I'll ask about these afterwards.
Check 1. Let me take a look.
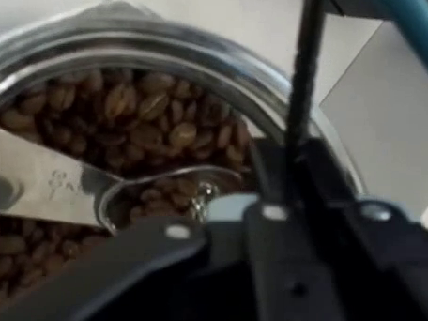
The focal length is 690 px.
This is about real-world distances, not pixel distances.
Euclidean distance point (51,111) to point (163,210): 6 cm
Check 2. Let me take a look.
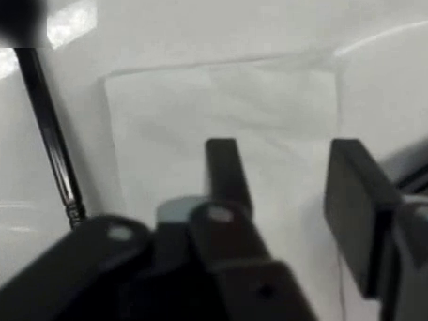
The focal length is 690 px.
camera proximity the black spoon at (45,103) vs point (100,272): point (100,272)
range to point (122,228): 12 cm
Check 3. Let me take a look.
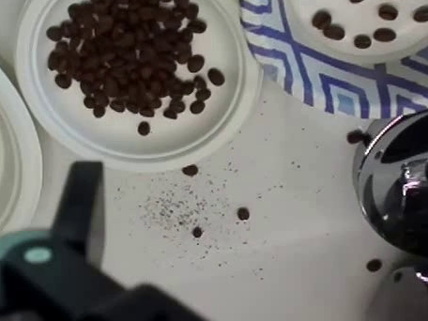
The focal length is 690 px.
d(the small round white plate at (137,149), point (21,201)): 9 cm
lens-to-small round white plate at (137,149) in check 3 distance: 45 cm
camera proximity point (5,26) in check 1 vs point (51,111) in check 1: point (51,111) in check 1
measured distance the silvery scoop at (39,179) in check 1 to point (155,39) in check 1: 5 cm
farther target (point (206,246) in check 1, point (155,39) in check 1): point (155,39) in check 1
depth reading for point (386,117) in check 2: 25 cm
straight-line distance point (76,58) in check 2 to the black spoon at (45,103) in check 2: 2 cm
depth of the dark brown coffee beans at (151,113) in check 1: 22 cm
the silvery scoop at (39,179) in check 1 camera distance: 20 cm
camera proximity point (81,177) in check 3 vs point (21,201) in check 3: point (81,177) in check 3
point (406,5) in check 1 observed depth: 14 cm
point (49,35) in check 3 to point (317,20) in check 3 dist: 16 cm
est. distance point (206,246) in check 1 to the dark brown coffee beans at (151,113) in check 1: 10 cm
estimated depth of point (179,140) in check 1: 23 cm
